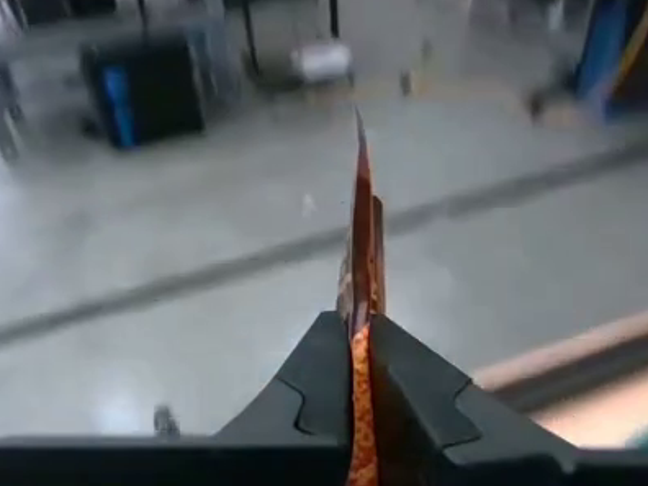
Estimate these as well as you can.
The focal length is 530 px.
**Question:** does the camera sit more than 1 m from pixel column 79, row 174
Yes or no?
**Answer:** yes

**Question:** What depth does the camera see pixel column 161, row 139 at? No need to be exact.
**Answer:** Roughly 2.6 m from the viewpoint.

**Question:** Could you estimate how far pixel column 405, row 184 is from the camera? No need to be exact.
**Answer:** 2.1 m, roughly.

**Question:** how far away is pixel column 483, row 365 from the camera in this shot
No need to be exact.
**Answer:** I'd estimate 1.4 m.

**Question:** Using depth, how far is pixel column 118, row 12 from pixel column 629, row 434? No need to be exact.
**Answer:** Best guess: 2.8 m.

**Question:** I'm checking: pixel column 629, row 434 further than 0.6 m from the camera? Yes or no?
**Answer:** no

